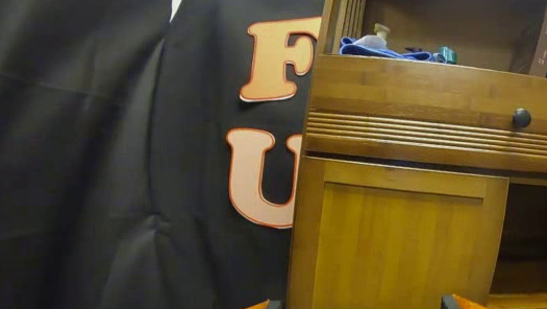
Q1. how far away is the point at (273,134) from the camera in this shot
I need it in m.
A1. Around 0.991 m.

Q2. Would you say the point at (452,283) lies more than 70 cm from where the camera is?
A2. Nope.

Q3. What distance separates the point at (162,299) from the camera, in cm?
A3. Approximately 99.6 cm.

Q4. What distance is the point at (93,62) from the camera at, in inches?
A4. About 32.1 in from the camera.

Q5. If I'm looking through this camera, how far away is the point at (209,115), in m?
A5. Maybe 1.081 m.

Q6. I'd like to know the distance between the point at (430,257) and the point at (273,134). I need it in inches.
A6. Straight line: 26.6 in.

